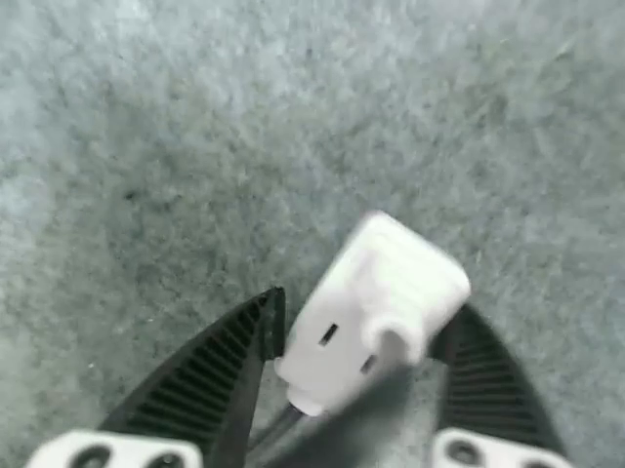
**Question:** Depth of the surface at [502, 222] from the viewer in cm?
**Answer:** 13.1 cm

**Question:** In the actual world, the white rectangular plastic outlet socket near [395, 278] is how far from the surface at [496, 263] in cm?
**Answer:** 4.1 cm

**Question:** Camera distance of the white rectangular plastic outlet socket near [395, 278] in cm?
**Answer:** 11.0 cm

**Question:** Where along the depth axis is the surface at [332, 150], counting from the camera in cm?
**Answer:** 12.9 cm

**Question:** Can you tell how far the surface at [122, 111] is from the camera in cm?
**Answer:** 12.9 cm

